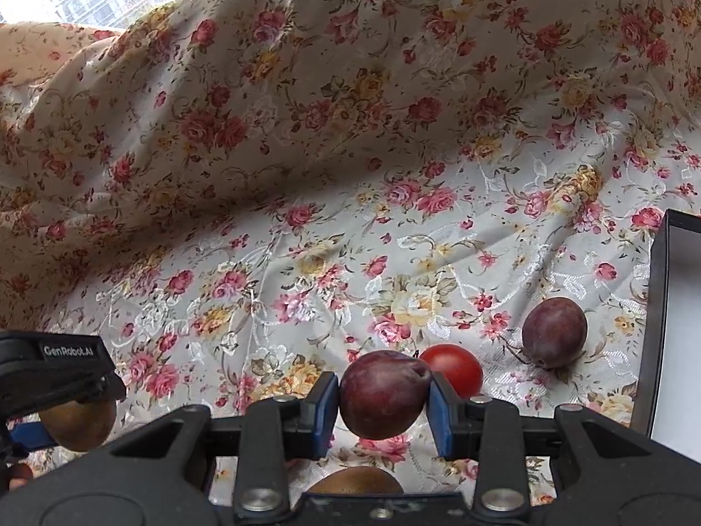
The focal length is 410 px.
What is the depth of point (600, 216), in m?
0.257
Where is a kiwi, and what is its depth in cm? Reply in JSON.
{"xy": [352, 480], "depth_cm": 16.6}
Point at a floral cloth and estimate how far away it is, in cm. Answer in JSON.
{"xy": [393, 133], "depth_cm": 31.8}
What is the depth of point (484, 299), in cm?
24.2
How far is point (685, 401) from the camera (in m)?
0.174
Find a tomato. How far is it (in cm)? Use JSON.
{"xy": [454, 361], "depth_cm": 19.7}
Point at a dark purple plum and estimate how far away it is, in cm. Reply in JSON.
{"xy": [383, 388], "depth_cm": 11.9}
